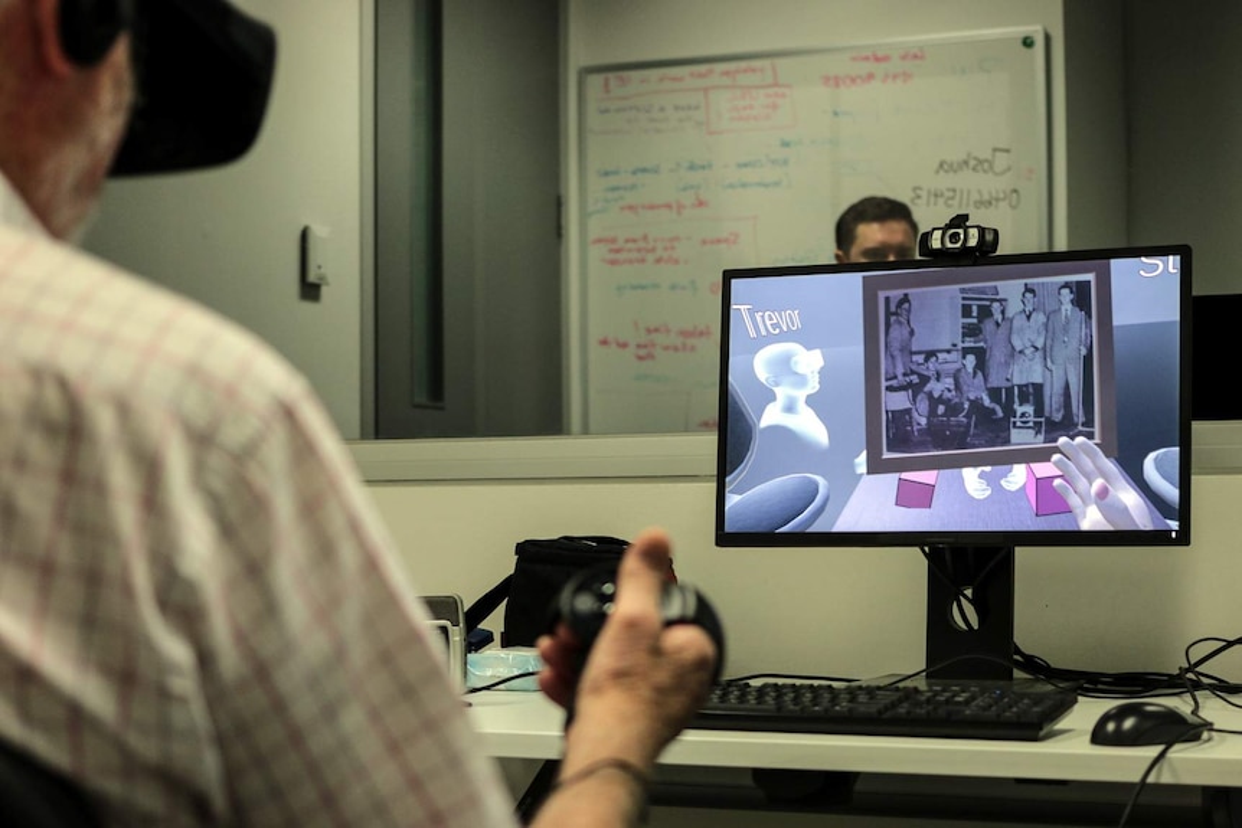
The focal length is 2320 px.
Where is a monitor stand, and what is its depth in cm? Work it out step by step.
Pixel: (977, 627)
Endpoints: (970, 547), (970, 678)
Apparent span = 678 - 547 = 131 px
Actual span ≈ 15.0 cm
Distance from the camera = focal length * actual span / apparent span = 2320 * 15.0 / 131 = 265.6 cm
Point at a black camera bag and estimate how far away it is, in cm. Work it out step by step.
Pixel: (539, 583)
Endpoints: (467, 632), (607, 536)
Apparent span = sqrt((607 - 467)^2 + (632 - 536)^2) = 170 px
Actual span ≈ 20.7 cm
Distance from the camera = focal length * actual span / apparent span = 2320 * 20.7 / 170 = 282.5 cm
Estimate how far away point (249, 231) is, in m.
3.78
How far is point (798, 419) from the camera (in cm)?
268.7
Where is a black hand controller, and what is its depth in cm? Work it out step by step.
Pixel: (601, 596)
Endpoints: (558, 598), (719, 621)
Apparent span = sqrt((719 - 558)^2 + (621 - 598)^2) = 163 px
Actual span ≈ 12.1 cm
Distance from the camera = focal length * actual span / apparent span = 2320 * 12.1 / 163 = 172.2 cm
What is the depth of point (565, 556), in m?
2.80
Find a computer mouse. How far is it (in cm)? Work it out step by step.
Pixel: (1147, 725)
Endpoints: (1092, 727), (1211, 723)
Apparent span = sqrt((1211 - 1092)^2 + (727 - 723)^2) = 119 px
Actual span ≈ 11.3 cm
Distance from the camera = focal length * actual span / apparent span = 2320 * 11.3 / 119 = 220.3 cm
